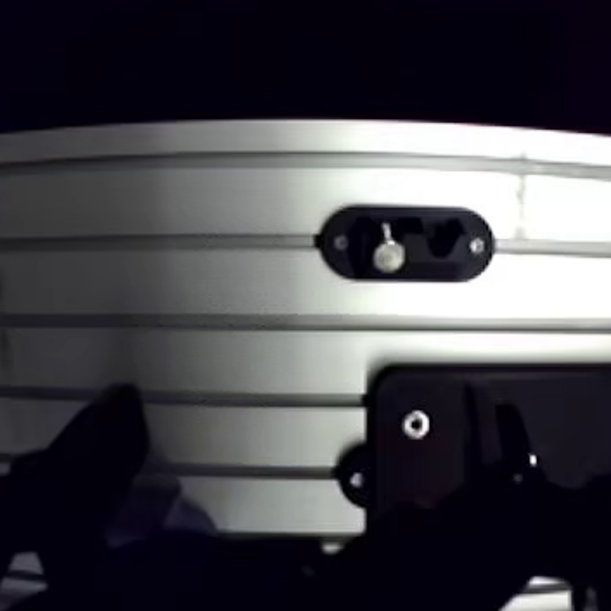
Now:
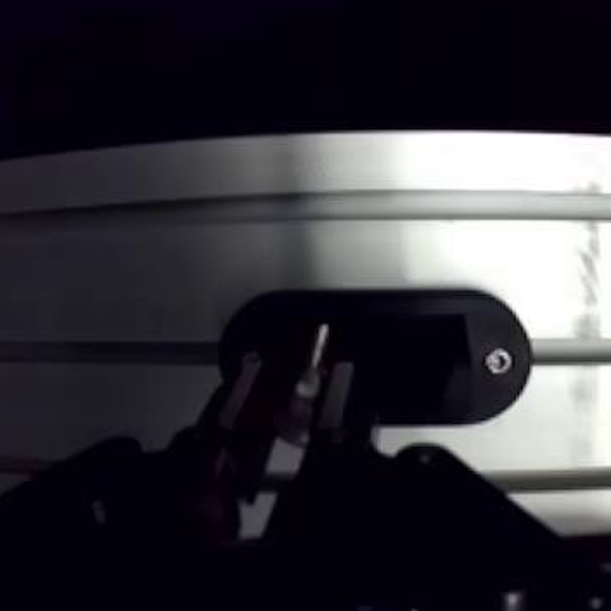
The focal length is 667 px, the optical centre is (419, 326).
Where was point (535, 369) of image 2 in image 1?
[494, 253]
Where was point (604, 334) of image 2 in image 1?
[530, 237]
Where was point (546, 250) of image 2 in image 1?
[498, 188]
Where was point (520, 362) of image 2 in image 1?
[487, 247]
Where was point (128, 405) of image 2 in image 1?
[247, 275]
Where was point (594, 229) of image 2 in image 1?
[523, 178]
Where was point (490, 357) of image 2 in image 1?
[472, 243]
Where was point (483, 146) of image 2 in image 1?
[465, 131]
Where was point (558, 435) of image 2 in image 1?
[505, 296]
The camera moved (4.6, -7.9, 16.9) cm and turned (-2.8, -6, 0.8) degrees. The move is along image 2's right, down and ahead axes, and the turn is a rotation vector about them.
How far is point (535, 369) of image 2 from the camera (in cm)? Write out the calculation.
In image 1: (494, 253)
Lens distortion: small
Without the rotation = (494, 253) rotated by (2.8, 6, -0.8) degrees = (565, 217)
Disparity in y = 217 − 369 = -152 px
Pixels from centre = 217 − 326 = -109 px
Depth = (focal length × move down − pixels from centre × move ahead) / disparity = (667 × (-7.9) − (-109) × 16.9) / (-152) = (-5269.3 − (-1842.1)) / (-152) = -3427.2 / (-152) = 22.5 cm
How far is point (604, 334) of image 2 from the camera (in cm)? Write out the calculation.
In image 1: (530, 237)
Lens distortion: too large to triangulate
Estimated depth ≈ 22.5 cm
